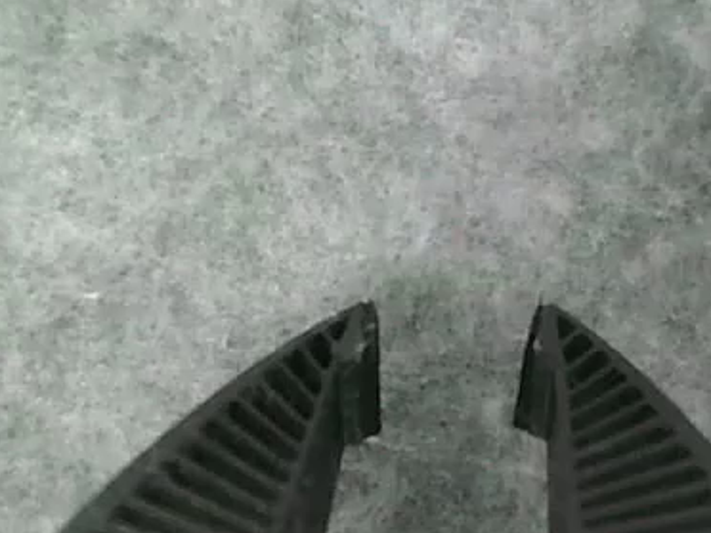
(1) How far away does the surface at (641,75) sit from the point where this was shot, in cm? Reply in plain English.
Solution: It's about 13.9 cm away.
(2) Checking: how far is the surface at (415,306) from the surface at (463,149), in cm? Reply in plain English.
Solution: About 2.6 cm, straight-line.
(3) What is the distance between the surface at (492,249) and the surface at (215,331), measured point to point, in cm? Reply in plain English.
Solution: Straight line: 4.5 cm.
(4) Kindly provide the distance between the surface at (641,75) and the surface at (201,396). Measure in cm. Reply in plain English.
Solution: About 8.7 cm.
